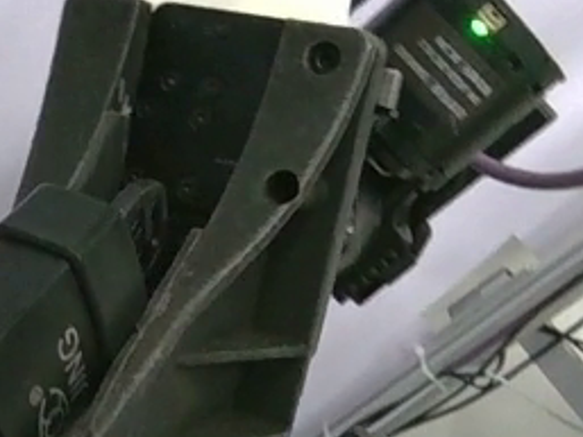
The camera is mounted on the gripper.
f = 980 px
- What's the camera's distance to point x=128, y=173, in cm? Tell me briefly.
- The depth is 25.6 cm.
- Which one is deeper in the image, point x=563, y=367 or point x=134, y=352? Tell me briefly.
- Point x=563, y=367 is the farther one.
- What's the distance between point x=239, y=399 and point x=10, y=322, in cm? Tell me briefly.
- About 8.5 cm apart.
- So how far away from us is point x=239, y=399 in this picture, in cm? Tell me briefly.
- Around 23.3 cm.
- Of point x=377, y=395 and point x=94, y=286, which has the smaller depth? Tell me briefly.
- The closer one is point x=94, y=286.
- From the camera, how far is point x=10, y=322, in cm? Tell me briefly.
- The camera is 16.0 cm from point x=10, y=322.
